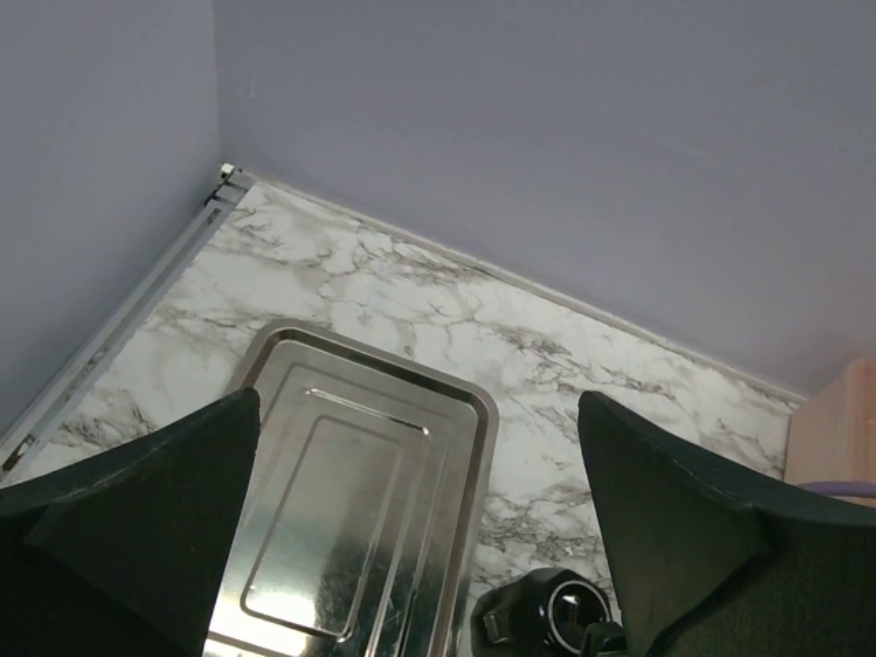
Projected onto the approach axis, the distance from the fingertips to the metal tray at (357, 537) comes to 8.1 cm.
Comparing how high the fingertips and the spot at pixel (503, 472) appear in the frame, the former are higher.
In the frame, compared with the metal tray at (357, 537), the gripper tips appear higher.
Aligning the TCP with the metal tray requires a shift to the left.
